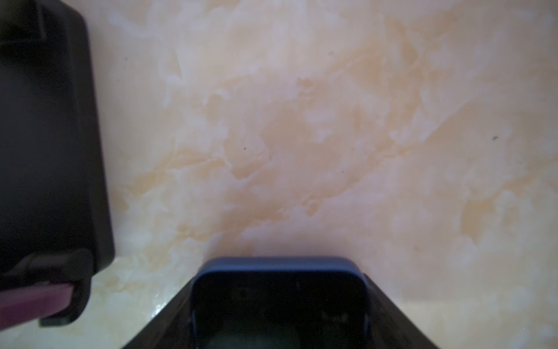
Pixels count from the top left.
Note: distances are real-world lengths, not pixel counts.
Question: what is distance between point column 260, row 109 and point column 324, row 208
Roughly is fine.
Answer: 0.05 metres

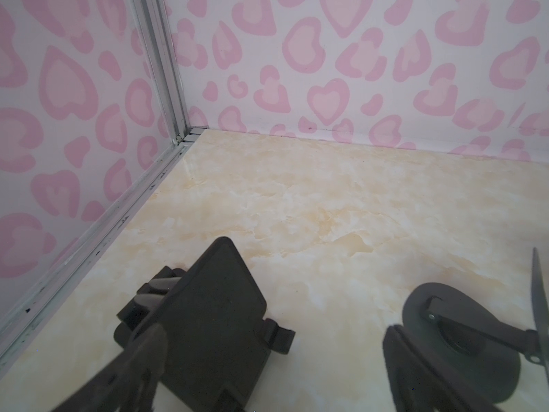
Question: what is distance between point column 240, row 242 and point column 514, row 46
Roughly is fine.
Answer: 0.46 metres

